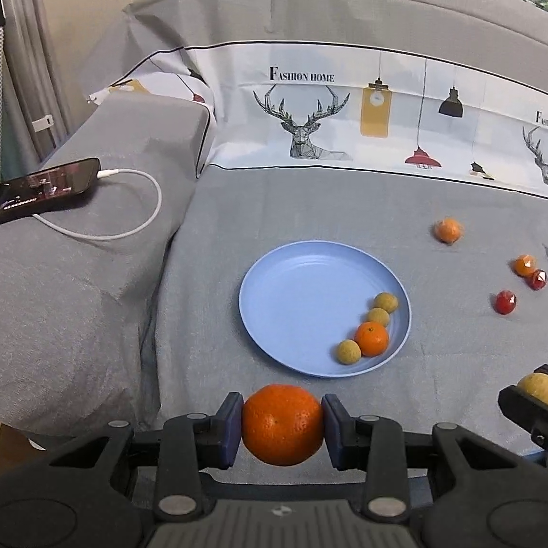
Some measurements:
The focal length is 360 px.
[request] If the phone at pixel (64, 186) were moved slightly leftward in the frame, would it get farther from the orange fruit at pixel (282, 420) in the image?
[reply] Yes
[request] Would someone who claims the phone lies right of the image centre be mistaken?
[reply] Yes
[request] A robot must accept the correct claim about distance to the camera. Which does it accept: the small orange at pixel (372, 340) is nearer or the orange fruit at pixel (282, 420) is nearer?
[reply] The orange fruit is nearer
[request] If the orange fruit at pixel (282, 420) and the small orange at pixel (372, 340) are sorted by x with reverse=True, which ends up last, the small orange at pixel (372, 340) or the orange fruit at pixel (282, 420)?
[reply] The orange fruit
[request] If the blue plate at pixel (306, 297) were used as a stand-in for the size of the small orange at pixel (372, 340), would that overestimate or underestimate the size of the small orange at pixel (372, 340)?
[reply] Overestimate
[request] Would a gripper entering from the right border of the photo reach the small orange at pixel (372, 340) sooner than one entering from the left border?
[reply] Yes
